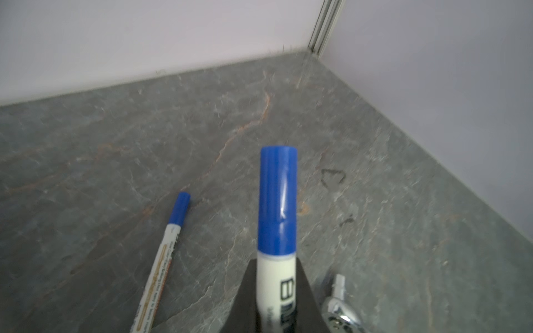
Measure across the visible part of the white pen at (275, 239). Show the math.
Real size ≈ 1.3 cm
Edge pixels: (258, 239), (296, 239)
Size in the image = 296 - 258 = 38 px
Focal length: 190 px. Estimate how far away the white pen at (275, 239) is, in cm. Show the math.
Depth = focal length · real size / size in the image = 190 · 1.3 / 38 = 6.5 cm
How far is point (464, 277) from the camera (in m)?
0.24
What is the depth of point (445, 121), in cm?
38.5
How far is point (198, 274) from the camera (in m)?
0.18
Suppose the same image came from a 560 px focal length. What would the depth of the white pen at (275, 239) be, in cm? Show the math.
Depth = focal length · real size / size in the image = 560 · 1.3 / 38 = 19.2 cm
